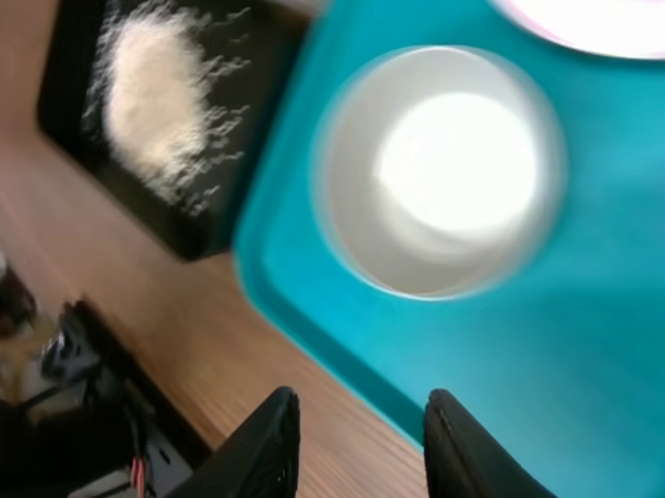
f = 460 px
the whitish bowl at column 441, row 172 distance from the spot at pixel column 265, row 158 ... 125 millimetres.
the whitish bowl at column 441, row 172 depth estimate ... 254 millimetres.
Distance (the spot at pixel column 173, row 445, the spot at pixel column 197, row 353) ... 75 millimetres.
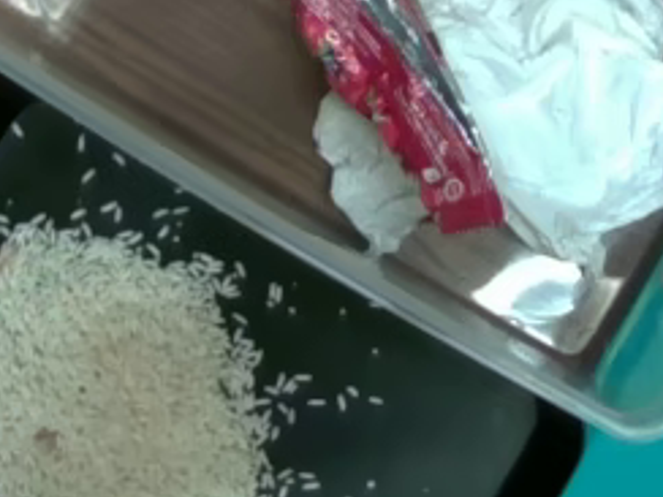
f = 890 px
the black tray at column 422, row 446 distance from the spot at pixel column 419, row 251 ... 80 millimetres.
the white tissue at column 571, row 69 depth estimate ... 333 millimetres.
Distance (the red wrapper at column 398, row 80, the white tissue at column 571, row 69) ... 71 millimetres.
